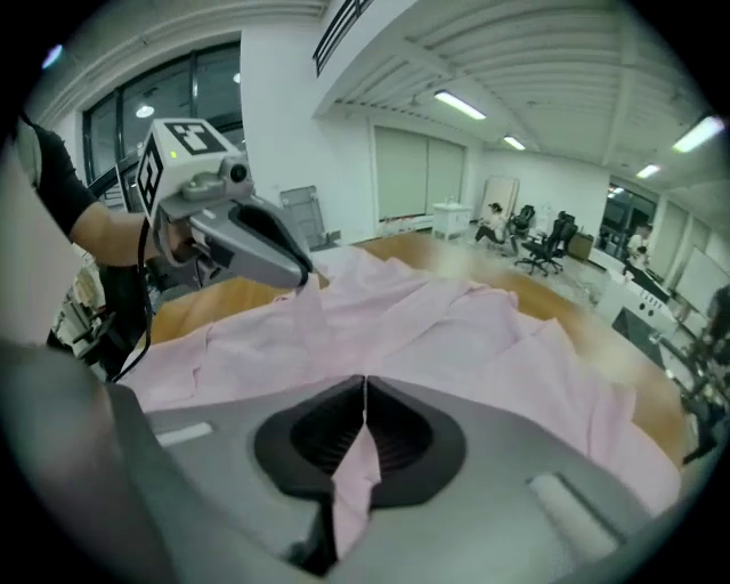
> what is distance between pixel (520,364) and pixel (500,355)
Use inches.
1.2
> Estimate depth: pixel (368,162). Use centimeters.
304.1
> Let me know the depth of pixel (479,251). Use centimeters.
319.3
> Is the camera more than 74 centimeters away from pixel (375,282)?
No.
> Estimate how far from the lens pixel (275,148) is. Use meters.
2.197
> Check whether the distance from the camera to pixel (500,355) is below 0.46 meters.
Yes.
